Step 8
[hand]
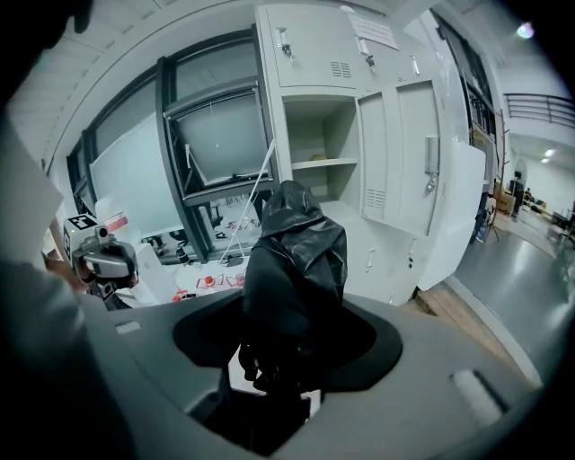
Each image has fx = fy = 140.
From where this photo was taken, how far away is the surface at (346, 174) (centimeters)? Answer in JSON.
{"answer_cm": 55.7}
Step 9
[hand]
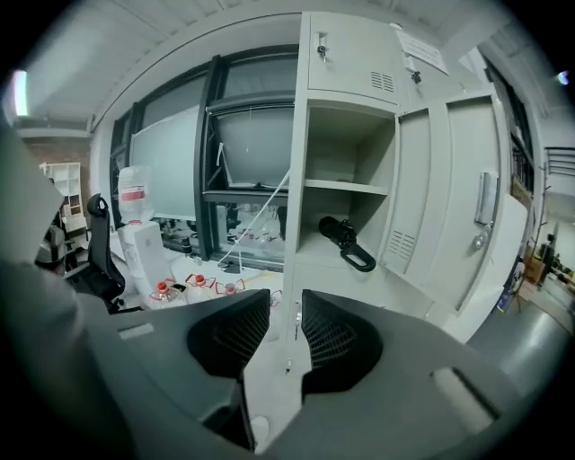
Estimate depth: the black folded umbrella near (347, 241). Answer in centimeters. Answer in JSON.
{"answer_cm": 40.9}
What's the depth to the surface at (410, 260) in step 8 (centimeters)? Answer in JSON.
{"answer_cm": 60.3}
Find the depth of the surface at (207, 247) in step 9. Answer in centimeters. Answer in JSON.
{"answer_cm": 127.7}
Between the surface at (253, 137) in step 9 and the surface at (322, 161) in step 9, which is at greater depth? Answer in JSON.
{"answer": "surface at (253, 137) in step 9"}
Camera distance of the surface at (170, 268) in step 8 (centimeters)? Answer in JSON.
{"answer_cm": 125.4}
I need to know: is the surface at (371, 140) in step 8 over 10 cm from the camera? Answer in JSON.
{"answer": true}
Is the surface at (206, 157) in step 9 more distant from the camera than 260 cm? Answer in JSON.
{"answer": false}
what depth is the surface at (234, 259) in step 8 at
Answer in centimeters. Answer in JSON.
{"answer_cm": 128.0}
